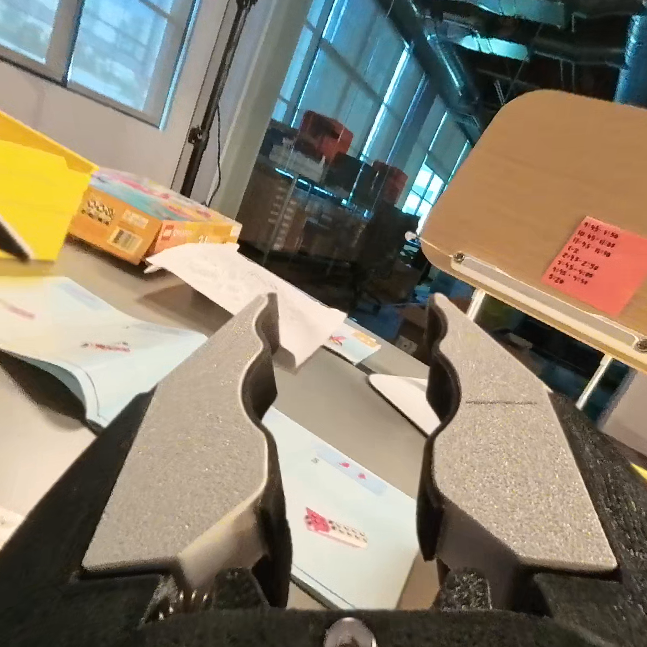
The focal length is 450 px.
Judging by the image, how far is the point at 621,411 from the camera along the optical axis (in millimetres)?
3456

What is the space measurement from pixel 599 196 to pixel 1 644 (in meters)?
0.516

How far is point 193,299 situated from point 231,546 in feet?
1.556

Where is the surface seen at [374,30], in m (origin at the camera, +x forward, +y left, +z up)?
(4.944, -0.581, 3.185)

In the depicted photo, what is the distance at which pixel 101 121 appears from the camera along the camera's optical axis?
3.174m

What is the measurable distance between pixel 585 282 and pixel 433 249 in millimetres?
163

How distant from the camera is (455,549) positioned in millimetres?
69

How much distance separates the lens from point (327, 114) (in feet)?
16.516

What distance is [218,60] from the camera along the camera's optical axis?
11.539ft

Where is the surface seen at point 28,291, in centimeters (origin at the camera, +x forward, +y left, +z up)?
(38.6, 23.9, 2.6)

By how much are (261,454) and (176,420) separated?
0.020m

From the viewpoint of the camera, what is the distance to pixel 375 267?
13.643ft

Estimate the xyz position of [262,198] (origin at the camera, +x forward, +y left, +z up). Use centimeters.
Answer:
(405.3, 51.6, 110.2)

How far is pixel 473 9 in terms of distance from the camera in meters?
3.948

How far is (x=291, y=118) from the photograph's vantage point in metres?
4.618

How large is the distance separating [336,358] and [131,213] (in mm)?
286

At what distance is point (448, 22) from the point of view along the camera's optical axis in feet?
13.791
